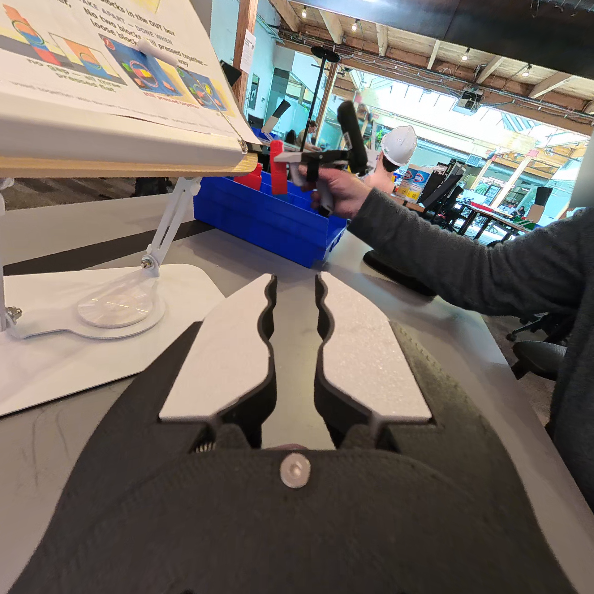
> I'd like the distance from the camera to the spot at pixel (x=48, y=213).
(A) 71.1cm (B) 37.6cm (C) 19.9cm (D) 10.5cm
B
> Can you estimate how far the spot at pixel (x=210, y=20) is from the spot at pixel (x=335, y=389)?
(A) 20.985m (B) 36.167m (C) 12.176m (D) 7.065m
D
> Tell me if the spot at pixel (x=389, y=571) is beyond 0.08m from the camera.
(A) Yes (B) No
B
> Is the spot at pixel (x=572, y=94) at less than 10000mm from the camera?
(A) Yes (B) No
A
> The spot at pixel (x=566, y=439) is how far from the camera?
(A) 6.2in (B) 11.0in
B
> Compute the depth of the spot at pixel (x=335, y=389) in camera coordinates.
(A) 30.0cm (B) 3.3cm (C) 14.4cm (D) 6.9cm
D
